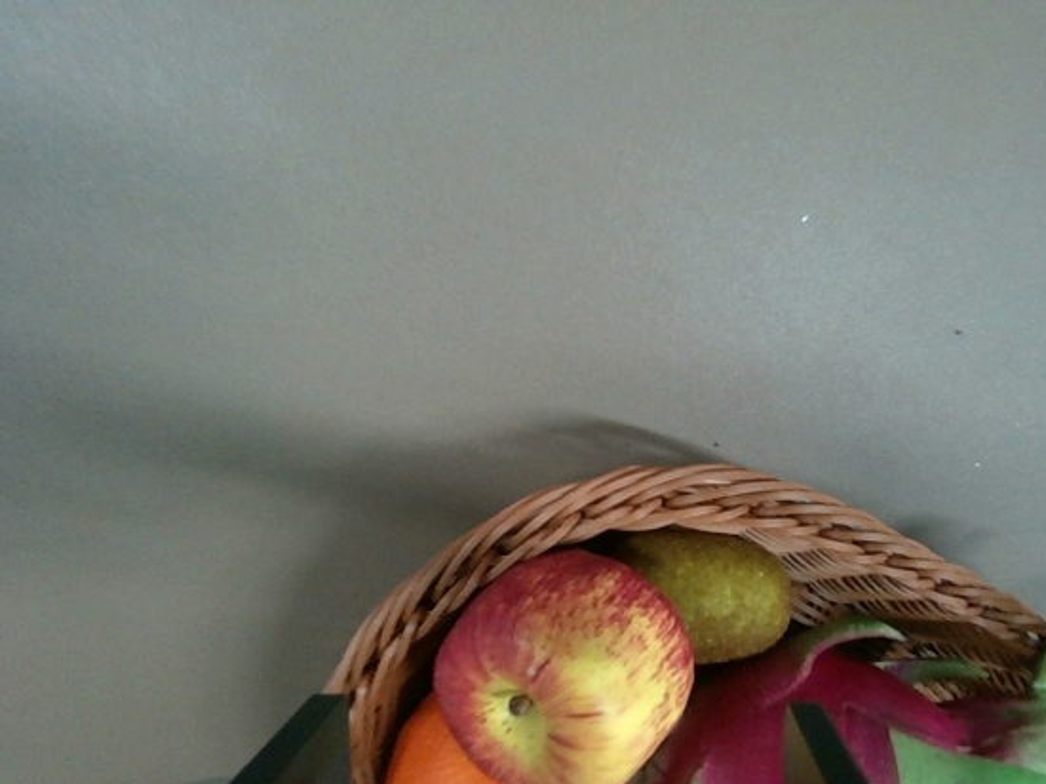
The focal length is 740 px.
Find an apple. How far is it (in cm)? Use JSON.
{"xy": [563, 665], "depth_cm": 19.0}
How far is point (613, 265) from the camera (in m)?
0.27
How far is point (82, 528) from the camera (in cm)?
26.6
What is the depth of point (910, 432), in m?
0.31
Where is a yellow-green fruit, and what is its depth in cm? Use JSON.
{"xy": [729, 588], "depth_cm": 24.4}
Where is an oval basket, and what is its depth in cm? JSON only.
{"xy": [847, 562], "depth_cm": 26.5}
